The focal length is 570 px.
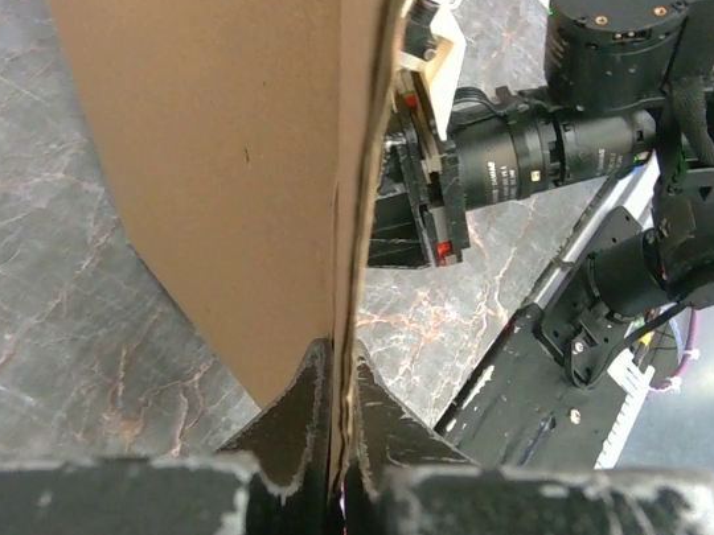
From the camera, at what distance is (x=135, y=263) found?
0.33 m

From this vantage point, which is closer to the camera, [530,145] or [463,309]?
[530,145]

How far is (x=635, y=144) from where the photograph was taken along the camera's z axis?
0.979 ft

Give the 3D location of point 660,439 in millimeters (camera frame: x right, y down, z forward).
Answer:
(253, 144, 475)

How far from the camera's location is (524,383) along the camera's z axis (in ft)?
1.41

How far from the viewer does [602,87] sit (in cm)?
26.7

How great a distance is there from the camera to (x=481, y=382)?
41.3 cm

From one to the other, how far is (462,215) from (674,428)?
0.33 meters

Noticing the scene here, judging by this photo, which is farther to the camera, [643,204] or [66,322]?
[643,204]

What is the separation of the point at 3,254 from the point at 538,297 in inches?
15.04

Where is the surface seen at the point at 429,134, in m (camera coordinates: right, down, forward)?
(0.035, -0.066, 0.284)

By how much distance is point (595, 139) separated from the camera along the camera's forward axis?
0.968 feet

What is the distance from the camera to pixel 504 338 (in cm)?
44.4

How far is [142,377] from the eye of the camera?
1.007 feet

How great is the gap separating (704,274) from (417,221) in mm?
220

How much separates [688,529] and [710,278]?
0.42 m

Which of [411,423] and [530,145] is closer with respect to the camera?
[411,423]

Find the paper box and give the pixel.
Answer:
(226, 135)
